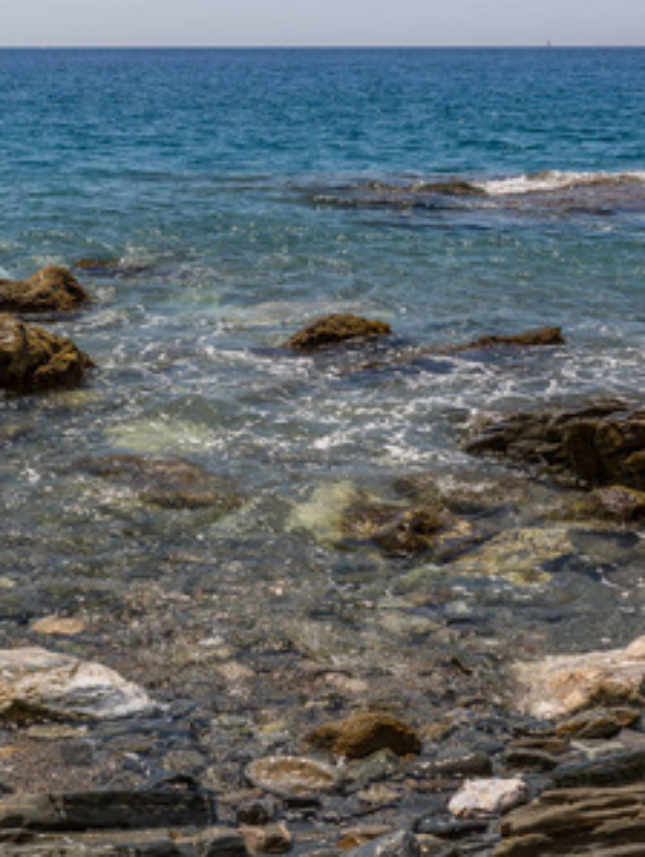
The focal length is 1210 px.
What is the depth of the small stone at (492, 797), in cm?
578.9
